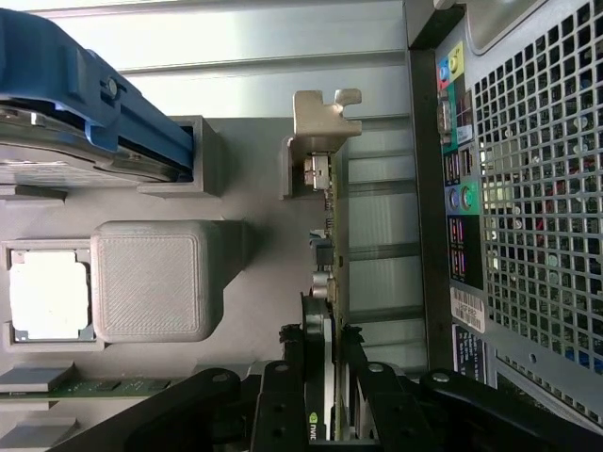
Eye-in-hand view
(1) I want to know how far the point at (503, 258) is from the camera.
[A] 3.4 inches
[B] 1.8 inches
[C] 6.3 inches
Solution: C
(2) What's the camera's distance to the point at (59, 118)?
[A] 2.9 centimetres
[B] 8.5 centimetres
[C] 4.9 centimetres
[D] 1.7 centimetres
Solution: B
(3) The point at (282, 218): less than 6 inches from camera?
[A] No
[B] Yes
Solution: A
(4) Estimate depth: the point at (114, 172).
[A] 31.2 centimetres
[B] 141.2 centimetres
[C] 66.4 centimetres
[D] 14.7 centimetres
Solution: D
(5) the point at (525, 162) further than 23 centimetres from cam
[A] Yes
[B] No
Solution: B
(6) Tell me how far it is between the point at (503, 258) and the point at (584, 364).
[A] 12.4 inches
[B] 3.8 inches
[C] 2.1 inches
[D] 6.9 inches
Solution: C
